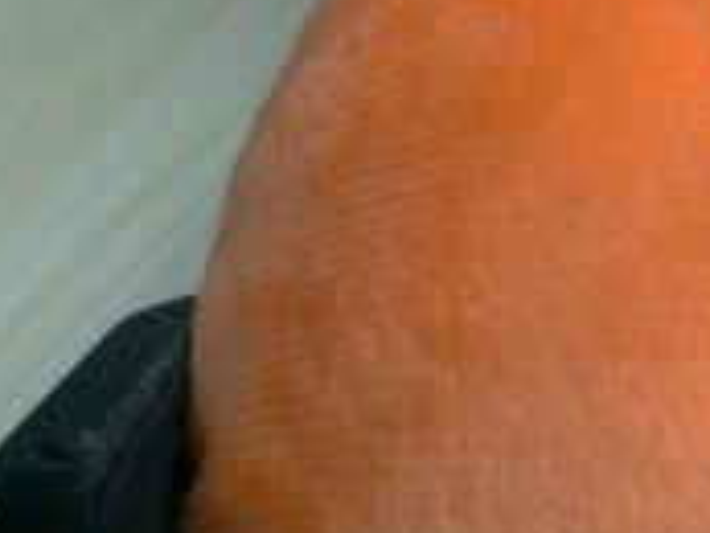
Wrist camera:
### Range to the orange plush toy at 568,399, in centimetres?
~6.0 centimeters

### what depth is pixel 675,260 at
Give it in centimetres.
~6.2 centimeters

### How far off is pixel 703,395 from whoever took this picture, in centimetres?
~5.9 centimeters

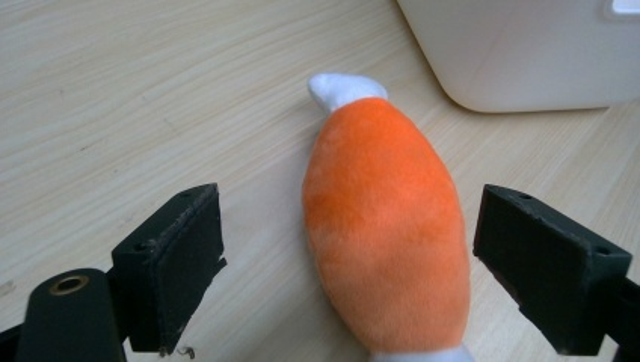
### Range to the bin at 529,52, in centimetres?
~19.0 centimeters

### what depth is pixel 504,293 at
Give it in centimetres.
~17.5 centimeters

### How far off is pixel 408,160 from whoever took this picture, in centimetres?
~14.8 centimeters

